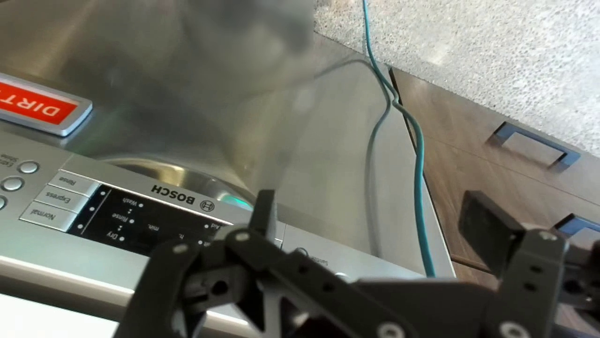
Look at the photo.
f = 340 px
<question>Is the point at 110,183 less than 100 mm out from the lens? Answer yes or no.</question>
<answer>No</answer>
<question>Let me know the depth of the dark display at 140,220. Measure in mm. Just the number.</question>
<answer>259</answer>
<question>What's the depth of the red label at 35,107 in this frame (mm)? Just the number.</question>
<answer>304</answer>
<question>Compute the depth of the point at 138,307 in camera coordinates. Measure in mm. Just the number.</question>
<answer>84</answer>
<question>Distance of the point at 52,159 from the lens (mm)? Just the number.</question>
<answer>264</answer>
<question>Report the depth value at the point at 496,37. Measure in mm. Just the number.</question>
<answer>863</answer>
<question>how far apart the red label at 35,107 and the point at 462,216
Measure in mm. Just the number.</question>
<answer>350</answer>
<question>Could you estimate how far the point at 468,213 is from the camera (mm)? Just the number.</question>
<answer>153</answer>
